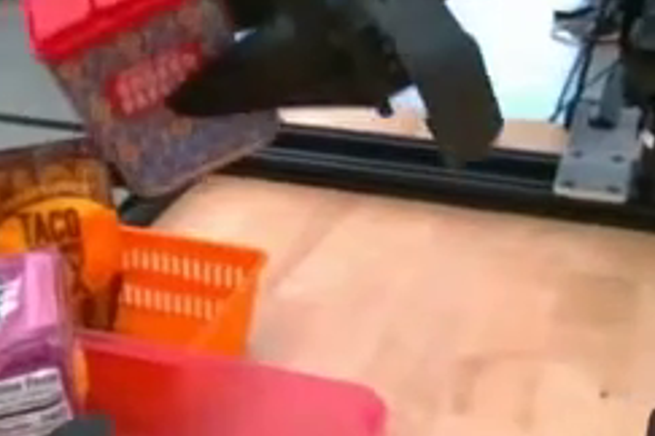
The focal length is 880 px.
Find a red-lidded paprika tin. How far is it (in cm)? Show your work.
Location: (122, 9)
Endpoints: (70, 96), (226, 24)
Apparent span = sqrt((226 - 70)**2 + (96 - 24)**2) = 172 px
Physical span ~ 5.8 cm
Depth = focal length * physical span / apparent span = 880 * 5.8 / 172 = 29.7 cm
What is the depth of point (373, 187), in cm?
67.7
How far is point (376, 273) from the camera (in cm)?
58.2
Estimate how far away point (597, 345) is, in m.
0.507
